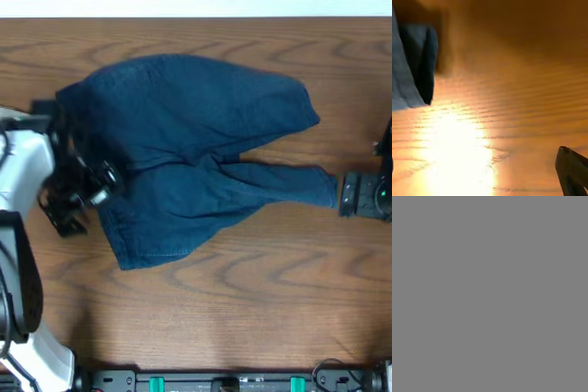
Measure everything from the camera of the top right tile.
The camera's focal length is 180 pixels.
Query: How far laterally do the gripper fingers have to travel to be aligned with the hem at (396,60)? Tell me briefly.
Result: Close to 0.071 m left.
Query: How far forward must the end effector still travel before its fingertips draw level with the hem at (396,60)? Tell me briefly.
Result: 0.091 m more.
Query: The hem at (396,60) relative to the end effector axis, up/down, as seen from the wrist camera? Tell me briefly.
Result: Roughly 0.034 m up.
